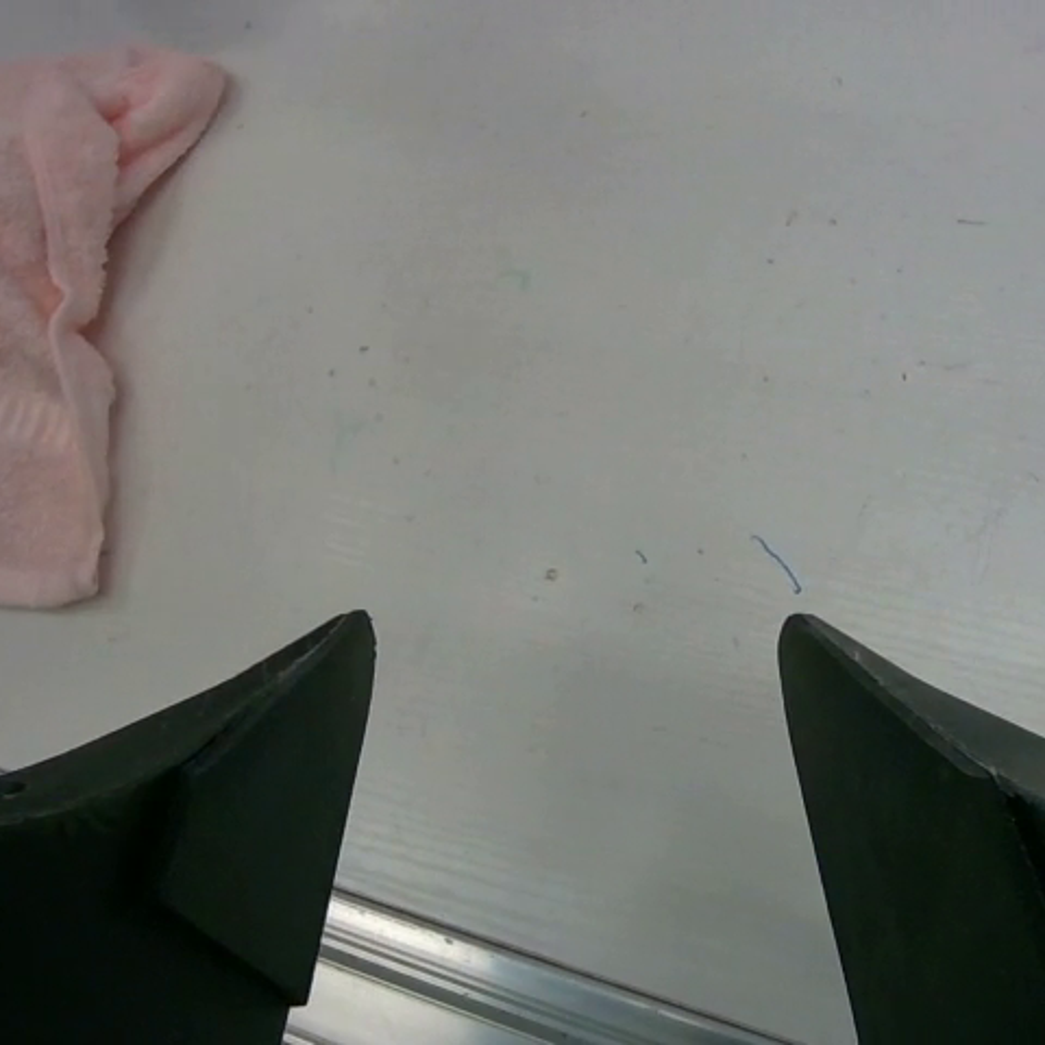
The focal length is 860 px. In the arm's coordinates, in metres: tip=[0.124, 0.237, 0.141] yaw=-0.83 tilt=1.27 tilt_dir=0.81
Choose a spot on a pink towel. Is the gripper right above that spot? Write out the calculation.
Pink towel: pixel (7, 173)
Where the gripper would land: (673, 746)
Gap right in the picture: about -0.240 m
Gap up in the picture: about 0.216 m
Picture right, in the arm's axes = (cos(yaw), sin(yaw)) = (cos(-0.83), sin(-0.83)) = (0.675, -0.738)
Picture up, in the arm's axes = (-sin(yaw), cos(yaw)) = (0.738, 0.675)
Move = gap right * picture right + gap up * picture up = -0.240 * (0.675, -0.738) + 0.216 * (0.738, 0.675) = (-0.003, 0.323) m
New position = tip + move = (0.124, 0.237) + (-0.003, 0.323) = (0.121, 0.560) m
Distance to move = sqrt((-0.003)^2 + 0.323^2) = 0.323 m
Lined up (within 0.02 m)? 0.323 >= 0.02, so no
